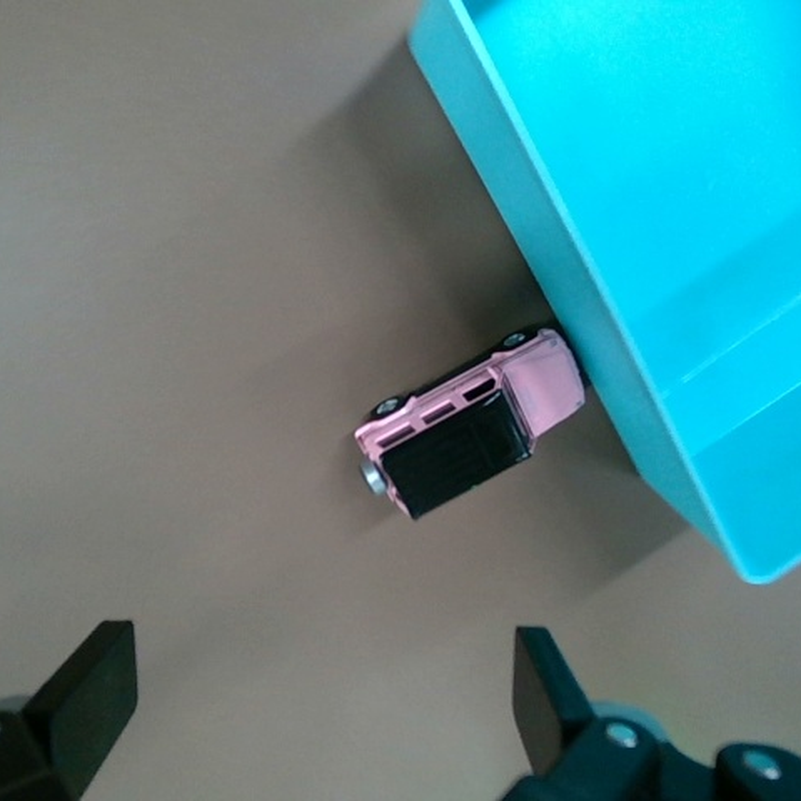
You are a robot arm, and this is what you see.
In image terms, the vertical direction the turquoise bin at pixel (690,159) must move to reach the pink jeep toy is down.
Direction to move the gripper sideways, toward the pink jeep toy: right.
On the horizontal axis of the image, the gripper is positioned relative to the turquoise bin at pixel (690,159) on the left.
